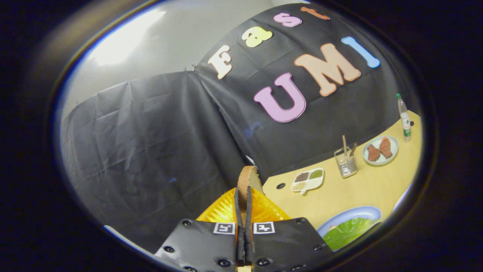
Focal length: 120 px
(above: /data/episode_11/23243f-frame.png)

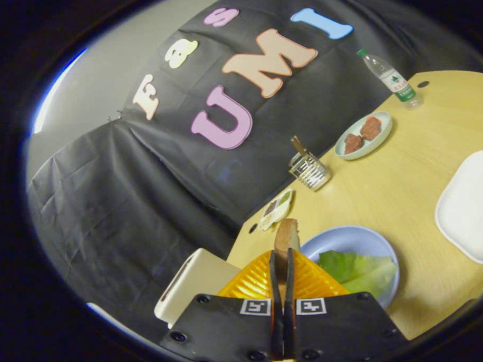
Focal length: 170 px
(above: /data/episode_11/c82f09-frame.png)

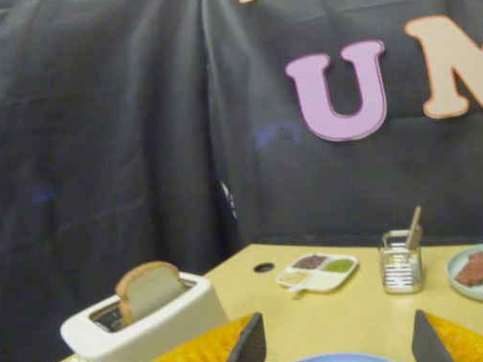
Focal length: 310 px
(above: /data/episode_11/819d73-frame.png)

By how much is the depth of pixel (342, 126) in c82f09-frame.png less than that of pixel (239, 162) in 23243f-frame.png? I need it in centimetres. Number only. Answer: 29.9
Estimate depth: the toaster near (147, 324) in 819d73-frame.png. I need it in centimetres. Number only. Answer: 31.2
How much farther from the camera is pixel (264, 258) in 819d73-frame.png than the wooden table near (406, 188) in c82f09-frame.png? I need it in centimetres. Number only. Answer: 70.5
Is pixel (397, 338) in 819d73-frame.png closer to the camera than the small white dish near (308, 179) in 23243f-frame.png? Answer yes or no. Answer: yes
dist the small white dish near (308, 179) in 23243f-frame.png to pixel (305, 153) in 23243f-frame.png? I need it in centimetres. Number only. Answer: 31.0
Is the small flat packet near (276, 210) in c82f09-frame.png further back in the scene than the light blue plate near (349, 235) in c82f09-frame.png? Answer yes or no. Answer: yes
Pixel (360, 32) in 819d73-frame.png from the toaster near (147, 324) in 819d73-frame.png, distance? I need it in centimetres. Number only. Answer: 94.4
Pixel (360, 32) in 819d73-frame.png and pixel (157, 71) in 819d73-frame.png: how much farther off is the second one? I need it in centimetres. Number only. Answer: 22.4
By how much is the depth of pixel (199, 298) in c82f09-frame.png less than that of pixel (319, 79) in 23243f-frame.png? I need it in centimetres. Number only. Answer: 48.6
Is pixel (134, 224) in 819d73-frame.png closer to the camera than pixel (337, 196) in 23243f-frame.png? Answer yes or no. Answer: no
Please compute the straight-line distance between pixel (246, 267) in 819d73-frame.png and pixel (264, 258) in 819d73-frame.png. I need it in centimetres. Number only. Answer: 6.7
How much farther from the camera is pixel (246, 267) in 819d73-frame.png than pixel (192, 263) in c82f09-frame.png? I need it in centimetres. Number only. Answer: 57.5
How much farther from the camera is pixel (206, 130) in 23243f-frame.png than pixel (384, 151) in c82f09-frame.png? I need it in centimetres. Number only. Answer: 60.0
